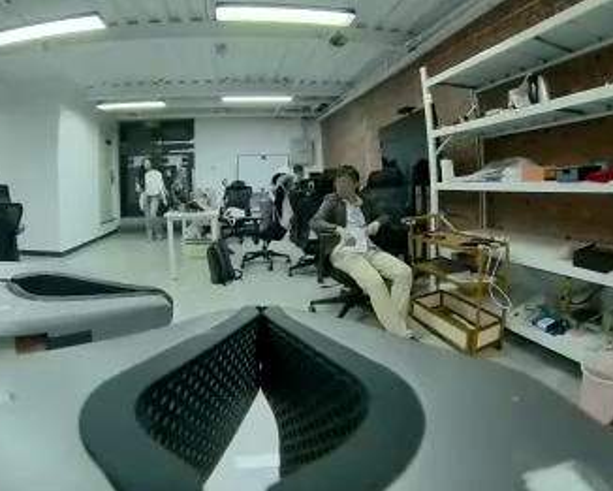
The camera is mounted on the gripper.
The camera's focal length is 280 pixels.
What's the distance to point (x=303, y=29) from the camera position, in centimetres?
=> 239.9 cm
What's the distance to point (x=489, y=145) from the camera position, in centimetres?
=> 212.8 cm
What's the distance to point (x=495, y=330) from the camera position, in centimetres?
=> 164.1 cm
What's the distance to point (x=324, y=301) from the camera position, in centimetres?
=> 226.0 cm
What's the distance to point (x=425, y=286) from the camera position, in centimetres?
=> 261.2 cm
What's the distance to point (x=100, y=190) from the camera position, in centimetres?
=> 441.2 cm
